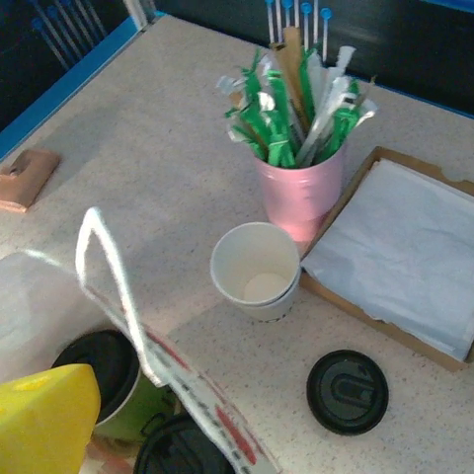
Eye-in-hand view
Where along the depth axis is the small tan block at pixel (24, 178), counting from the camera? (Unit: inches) 23.6 in.
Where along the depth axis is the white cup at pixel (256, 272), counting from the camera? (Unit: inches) 18.9 in.
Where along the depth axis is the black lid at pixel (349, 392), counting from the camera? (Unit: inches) 16.1 in.
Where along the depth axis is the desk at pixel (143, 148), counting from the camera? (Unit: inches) 24.9 in.
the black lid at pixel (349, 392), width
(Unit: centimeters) 8.6 cm.
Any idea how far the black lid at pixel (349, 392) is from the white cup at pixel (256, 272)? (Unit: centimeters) 17.6 cm.
